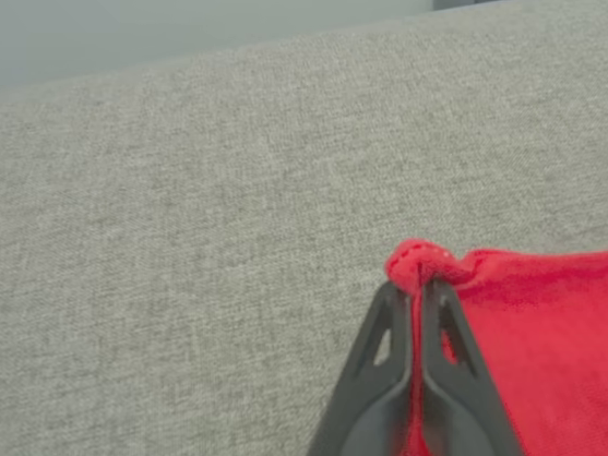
Tell me the distance from the viewpoint to the spot at [203, 26]. In millimeters, please. Return JSON.
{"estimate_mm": 515}

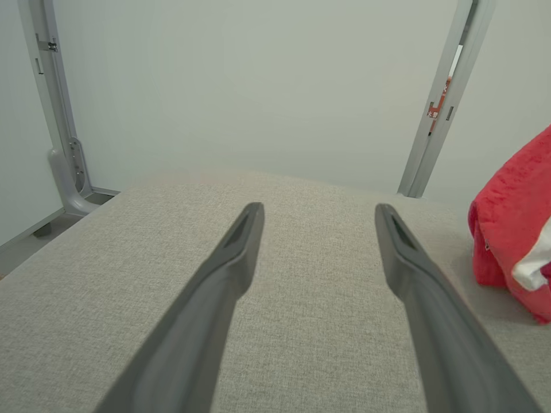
Tell me the distance from the viewpoint to the spot at [295, 158]. In millimeters, please. Return JSON.
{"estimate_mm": 783}

